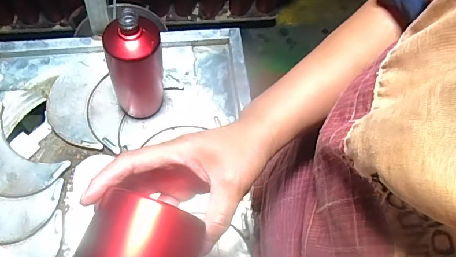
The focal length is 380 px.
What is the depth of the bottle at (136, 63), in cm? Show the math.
Edges: (129, 7), (137, 119)
True size ≈ 17.4 cm
Size in the image = √((137 - 129)² + (119 - 7)²) = 112 px
Distance from the camera = focal length × true size / size in the image = 380 × 17.4 / 112 = 59.0 cm
